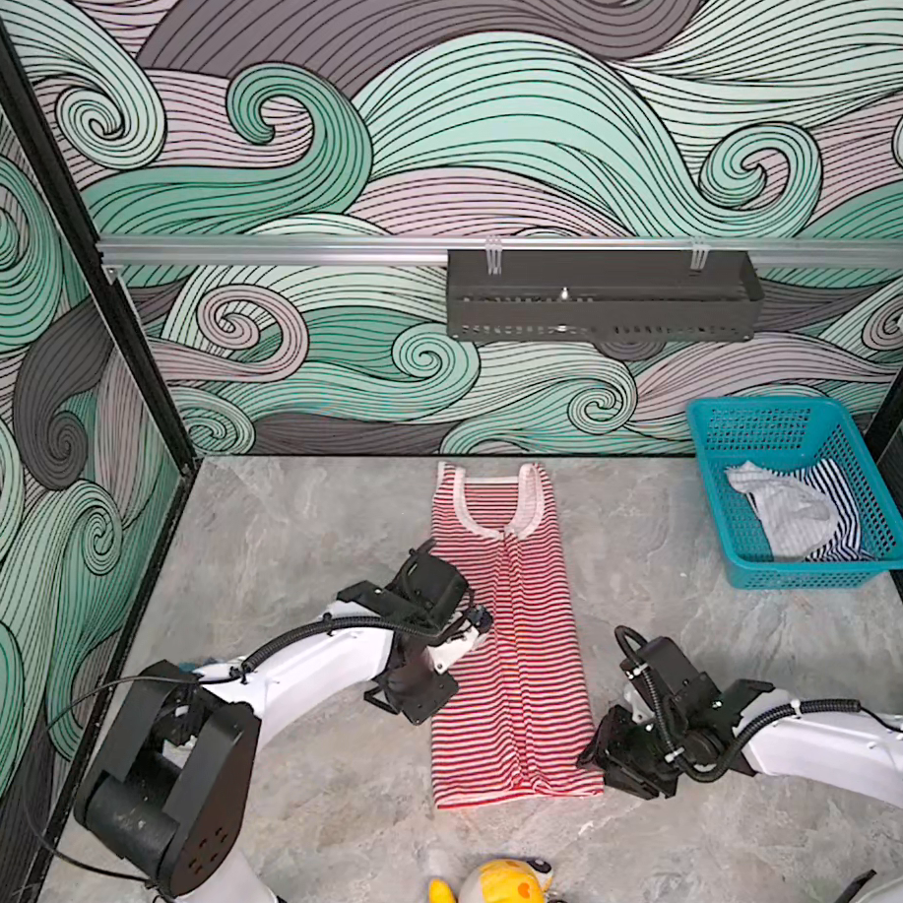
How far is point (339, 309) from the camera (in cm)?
106.1
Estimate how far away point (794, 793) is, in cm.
87.1
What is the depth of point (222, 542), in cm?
112.3
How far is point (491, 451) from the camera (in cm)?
126.5
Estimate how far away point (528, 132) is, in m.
0.864
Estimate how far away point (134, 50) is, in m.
0.801
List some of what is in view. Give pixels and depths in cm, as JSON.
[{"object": "black perforated metal shelf", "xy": [698, 292], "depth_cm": 97.0}]
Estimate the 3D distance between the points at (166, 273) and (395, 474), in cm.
45.1
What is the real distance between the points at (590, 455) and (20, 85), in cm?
91.5
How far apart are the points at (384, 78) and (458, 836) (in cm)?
88.5
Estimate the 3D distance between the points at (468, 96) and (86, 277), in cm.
57.0
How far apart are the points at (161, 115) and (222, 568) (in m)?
0.604
